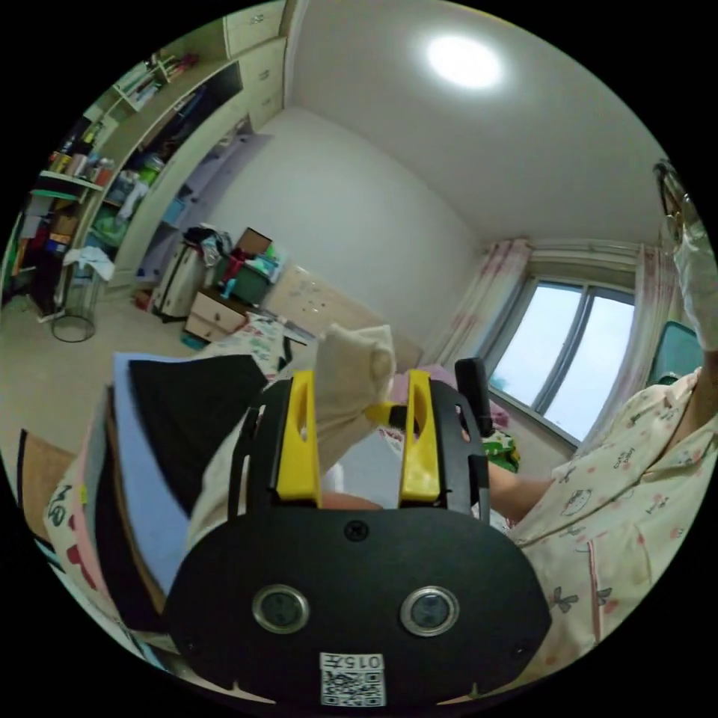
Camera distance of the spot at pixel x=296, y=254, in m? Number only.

2.294

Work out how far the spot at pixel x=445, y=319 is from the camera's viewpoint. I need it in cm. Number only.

311.6

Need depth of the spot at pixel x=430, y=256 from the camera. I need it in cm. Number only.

271.6

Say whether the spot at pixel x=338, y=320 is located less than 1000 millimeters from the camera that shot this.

no

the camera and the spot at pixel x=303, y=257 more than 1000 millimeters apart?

yes

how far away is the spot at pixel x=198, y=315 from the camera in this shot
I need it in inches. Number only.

62.9

